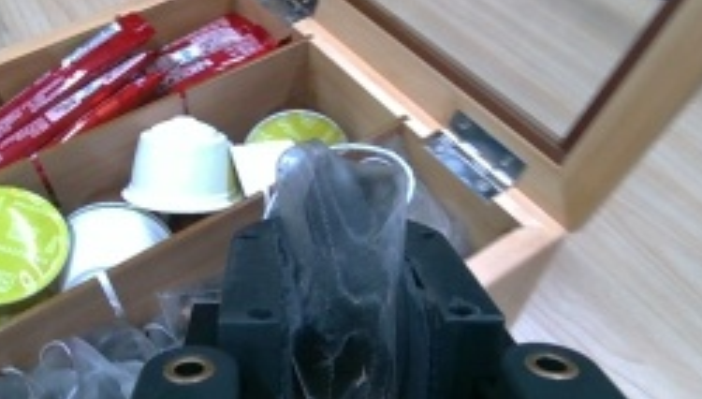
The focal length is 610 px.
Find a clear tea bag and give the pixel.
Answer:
[338,212]

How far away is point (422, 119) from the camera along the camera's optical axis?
26.6cm

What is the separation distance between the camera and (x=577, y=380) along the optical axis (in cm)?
7.0

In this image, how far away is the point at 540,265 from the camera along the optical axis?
242 millimetres

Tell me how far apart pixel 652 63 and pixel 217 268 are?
168 millimetres

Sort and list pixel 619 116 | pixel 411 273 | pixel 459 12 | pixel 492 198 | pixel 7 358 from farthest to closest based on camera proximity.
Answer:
pixel 459 12 > pixel 492 198 > pixel 619 116 > pixel 7 358 > pixel 411 273

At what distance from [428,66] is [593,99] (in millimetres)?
70

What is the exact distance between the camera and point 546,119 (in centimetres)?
24.2

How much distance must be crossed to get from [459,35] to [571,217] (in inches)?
3.59

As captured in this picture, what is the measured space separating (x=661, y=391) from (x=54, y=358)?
0.820 ft

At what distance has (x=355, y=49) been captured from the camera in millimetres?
290

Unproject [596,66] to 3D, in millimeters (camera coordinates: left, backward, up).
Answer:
(-87, -232, 48)

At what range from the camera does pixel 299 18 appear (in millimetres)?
306

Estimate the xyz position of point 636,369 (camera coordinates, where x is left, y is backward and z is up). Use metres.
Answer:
(-0.124, -0.281, -0.075)

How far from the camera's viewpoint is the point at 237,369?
6.9 centimetres

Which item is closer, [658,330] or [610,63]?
[610,63]

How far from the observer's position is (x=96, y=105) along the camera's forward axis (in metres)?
0.265

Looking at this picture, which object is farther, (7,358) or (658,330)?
(658,330)
